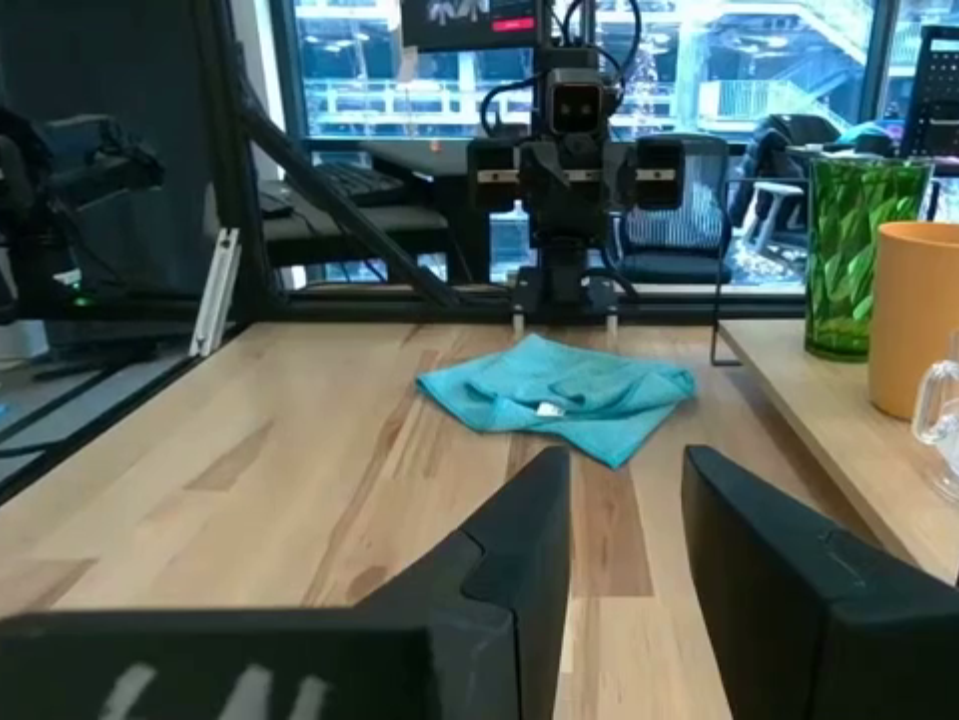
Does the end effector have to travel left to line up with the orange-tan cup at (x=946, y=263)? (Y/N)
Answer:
N.
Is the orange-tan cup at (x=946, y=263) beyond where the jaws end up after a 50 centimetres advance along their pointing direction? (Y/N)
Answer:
N.
